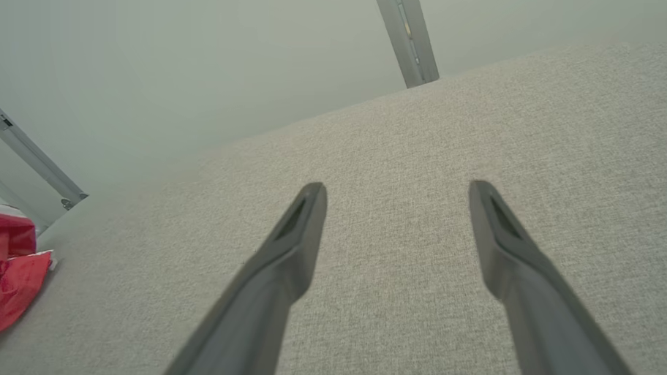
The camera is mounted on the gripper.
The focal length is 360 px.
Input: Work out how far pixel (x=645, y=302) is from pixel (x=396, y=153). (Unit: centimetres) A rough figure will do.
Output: 21 cm
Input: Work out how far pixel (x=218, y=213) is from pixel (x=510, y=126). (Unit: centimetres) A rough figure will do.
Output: 29 cm
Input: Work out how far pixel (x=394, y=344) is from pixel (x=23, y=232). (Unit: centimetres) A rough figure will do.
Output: 49 cm
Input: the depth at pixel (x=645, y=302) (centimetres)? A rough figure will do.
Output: 16 cm
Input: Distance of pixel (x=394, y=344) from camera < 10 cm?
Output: no
